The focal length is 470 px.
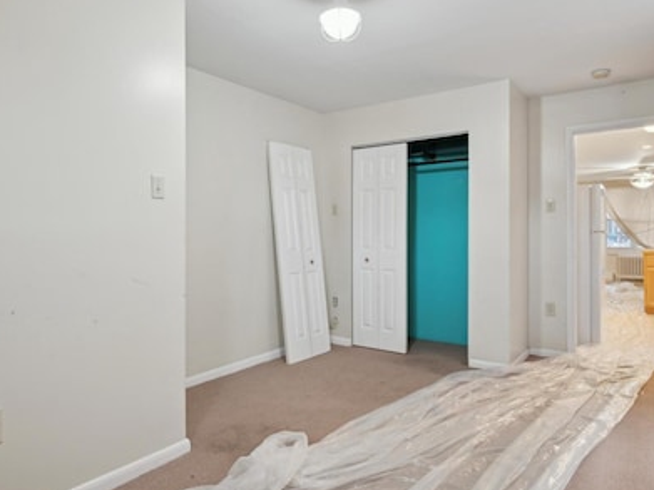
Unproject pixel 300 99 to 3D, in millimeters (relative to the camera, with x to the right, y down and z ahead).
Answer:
(-253, -1384, 4423)

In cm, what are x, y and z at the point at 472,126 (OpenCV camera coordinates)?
(125, -103, 403)

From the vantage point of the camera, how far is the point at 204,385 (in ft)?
11.9

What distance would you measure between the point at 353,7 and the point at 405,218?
2272 millimetres

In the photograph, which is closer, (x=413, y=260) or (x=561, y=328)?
(x=561, y=328)

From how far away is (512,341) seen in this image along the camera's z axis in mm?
3965

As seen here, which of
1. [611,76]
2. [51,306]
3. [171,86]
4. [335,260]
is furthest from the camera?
[335,260]

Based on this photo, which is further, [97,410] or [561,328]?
[561,328]

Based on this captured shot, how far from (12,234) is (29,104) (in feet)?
1.72

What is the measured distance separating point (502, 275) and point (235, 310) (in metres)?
2.24

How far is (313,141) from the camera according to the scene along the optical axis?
4.81 metres

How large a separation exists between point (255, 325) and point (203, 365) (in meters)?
0.61

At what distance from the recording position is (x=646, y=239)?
1015cm

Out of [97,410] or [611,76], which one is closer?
[97,410]

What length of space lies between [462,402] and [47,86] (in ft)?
9.42

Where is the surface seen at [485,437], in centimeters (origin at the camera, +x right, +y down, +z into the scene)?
(85, 102, 255)

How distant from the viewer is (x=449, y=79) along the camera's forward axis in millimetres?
3843

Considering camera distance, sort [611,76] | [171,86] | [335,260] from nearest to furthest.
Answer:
[171,86] → [611,76] → [335,260]

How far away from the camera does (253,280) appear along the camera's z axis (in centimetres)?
415

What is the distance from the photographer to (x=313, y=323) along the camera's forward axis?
4.53m

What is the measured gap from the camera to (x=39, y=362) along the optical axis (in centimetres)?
192

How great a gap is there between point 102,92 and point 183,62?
505mm

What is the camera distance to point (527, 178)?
4.37 m
